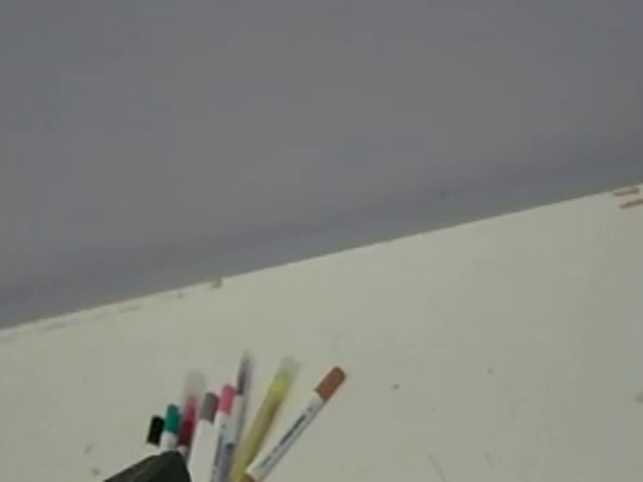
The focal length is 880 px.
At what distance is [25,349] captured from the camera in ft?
2.815

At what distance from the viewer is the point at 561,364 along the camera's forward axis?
0.661 metres

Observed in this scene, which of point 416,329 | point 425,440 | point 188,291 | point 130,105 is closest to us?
point 425,440

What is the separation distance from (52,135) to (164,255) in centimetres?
15.6

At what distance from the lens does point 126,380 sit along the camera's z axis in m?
0.784

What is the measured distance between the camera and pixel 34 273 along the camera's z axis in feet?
2.972

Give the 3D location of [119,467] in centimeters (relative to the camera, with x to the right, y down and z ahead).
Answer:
(-15.8, 17.9, 70.6)

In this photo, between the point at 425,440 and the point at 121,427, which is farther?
the point at 121,427

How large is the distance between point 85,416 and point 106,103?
10.52 inches

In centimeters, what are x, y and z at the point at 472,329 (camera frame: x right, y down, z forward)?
(12.5, 7.3, 71.8)

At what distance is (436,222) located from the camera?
85.2 centimetres

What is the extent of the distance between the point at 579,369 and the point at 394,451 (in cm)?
15.6

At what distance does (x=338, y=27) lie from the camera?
756 mm

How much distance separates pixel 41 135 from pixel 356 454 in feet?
1.317

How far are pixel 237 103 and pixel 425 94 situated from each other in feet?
0.540

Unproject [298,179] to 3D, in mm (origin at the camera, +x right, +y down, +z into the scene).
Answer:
(-20, -56, 845)

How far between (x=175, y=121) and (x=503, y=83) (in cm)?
29.2

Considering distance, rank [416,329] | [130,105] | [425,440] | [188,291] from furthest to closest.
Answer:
[188,291] → [130,105] → [416,329] → [425,440]

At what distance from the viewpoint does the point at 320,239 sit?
87.1 cm

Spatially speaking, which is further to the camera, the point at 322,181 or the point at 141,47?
the point at 322,181

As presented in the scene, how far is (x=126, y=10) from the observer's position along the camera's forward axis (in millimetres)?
748

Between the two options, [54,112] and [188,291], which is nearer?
[54,112]

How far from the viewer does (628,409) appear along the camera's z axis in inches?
24.02
